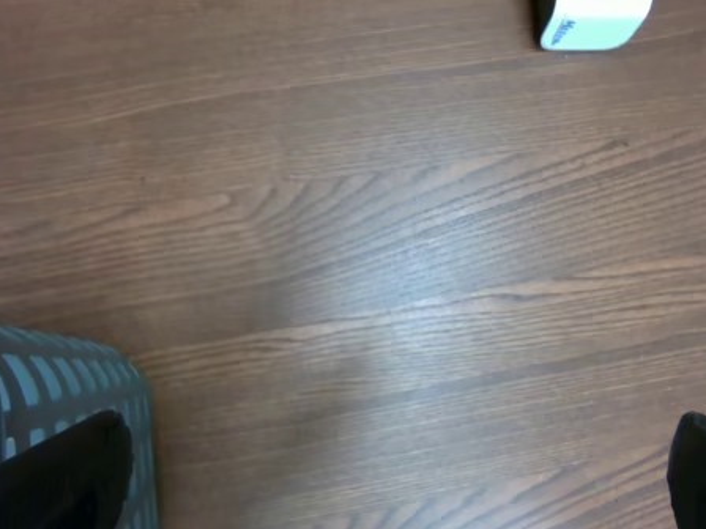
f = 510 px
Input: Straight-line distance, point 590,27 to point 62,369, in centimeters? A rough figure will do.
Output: about 49 cm
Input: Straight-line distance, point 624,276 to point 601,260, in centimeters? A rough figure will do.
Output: about 3 cm
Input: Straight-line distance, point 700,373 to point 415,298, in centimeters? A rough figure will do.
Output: about 28 cm
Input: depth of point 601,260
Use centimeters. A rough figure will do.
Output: about 46 cm
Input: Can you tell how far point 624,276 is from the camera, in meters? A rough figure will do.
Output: about 0.46 m
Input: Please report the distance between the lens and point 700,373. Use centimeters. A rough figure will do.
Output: about 45 cm
